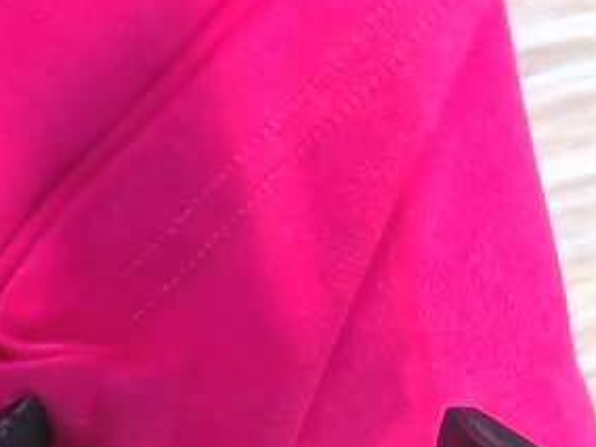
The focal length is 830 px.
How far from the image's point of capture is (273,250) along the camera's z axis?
5.92 inches

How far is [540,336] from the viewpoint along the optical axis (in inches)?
6.73

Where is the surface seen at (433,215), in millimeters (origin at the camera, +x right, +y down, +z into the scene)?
(26, -1, 162)

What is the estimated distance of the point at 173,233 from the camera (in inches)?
5.82

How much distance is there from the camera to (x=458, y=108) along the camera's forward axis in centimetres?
16.3

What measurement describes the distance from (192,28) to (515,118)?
0.065m

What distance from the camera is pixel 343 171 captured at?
0.502 ft

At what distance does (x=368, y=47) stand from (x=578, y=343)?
0.260 ft

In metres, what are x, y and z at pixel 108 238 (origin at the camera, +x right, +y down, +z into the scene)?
(-0.034, 0.003, 0.146)

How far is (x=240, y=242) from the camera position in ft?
0.489

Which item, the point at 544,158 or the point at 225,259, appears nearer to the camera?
the point at 225,259

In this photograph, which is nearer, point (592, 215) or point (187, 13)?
point (187, 13)

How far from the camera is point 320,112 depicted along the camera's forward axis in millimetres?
151

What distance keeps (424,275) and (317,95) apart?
0.041 meters

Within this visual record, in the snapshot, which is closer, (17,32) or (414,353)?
(17,32)

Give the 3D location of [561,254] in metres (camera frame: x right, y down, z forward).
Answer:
(0.055, 0.007, 0.175)

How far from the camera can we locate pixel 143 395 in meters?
0.146

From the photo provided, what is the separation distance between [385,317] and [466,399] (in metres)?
0.026

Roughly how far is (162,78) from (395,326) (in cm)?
6.4

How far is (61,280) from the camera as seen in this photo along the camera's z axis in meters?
0.144

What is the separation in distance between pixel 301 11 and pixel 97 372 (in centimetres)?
7.3
